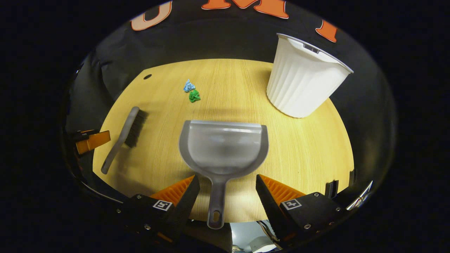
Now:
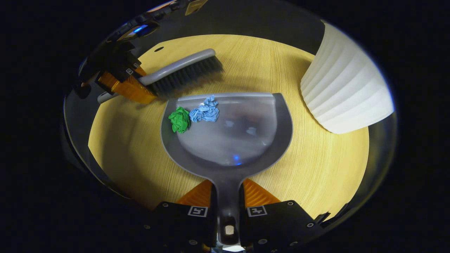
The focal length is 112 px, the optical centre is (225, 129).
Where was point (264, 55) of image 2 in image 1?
[237, 75]
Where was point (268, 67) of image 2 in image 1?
[242, 84]
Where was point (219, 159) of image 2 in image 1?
[226, 148]
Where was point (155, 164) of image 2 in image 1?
[177, 165]
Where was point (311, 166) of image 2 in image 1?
[290, 141]
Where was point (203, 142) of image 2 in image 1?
[212, 139]
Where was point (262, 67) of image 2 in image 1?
[238, 85]
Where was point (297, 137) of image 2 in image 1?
[273, 127]
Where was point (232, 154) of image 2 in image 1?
[234, 143]
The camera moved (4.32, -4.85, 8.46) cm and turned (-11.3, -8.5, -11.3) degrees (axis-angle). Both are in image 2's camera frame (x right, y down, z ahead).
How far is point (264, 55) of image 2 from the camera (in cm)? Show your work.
Match in image 1: (237, 75)
Lens distortion: too large to triangulate
Depth ≈ 24.1 cm
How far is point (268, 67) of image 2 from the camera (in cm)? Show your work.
Match in image 1: (242, 84)
Lens distortion: too large to triangulate
Depth ≈ 22.1 cm
